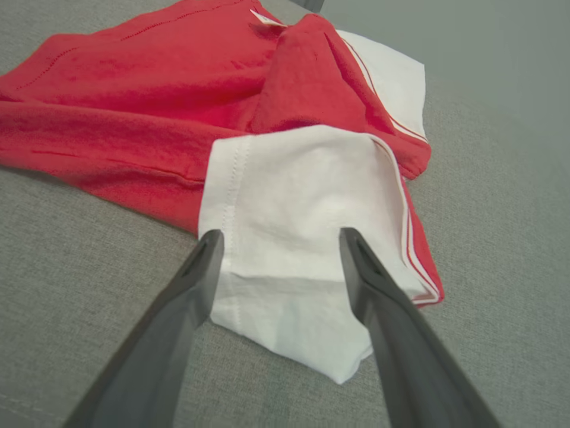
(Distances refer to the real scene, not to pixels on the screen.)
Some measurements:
**Question:** What is the Euclidean distance between the spot at (491, 300) and the spot at (452, 244)? No need to be exact. Use a full sentence.
**Answer:** Going straight from the spot at (491, 300) to the spot at (452, 244) covers 53 millimeters.

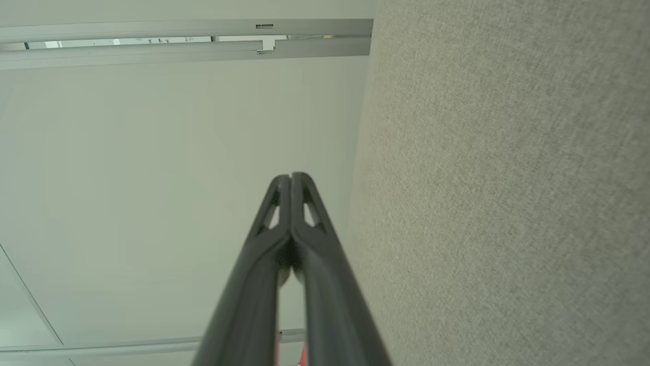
**Question:** What is the Euclidean distance between the spot at (553, 56) and the spot at (473, 253)? No need to be exact. Use a full sentence.
**Answer:** Going straight from the spot at (553, 56) to the spot at (473, 253) covers 118 millimeters.

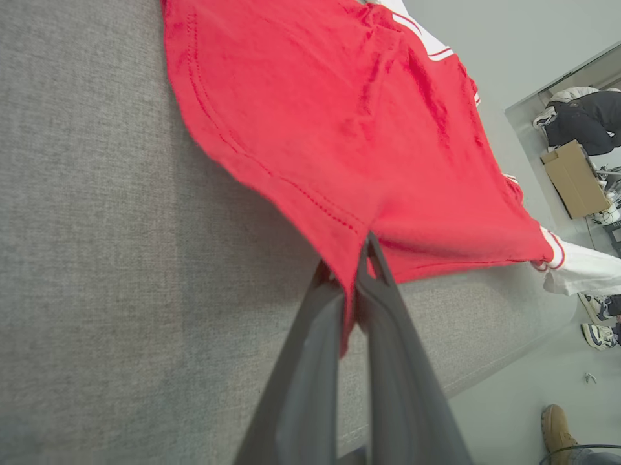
**Question:** What is the Euclidean distance between the spot at (248, 336) and the spot at (620, 398)? No need to be exact. Use a full sentence.
**Answer:** Going straight from the spot at (248, 336) to the spot at (620, 398) covers 2525 millimeters.

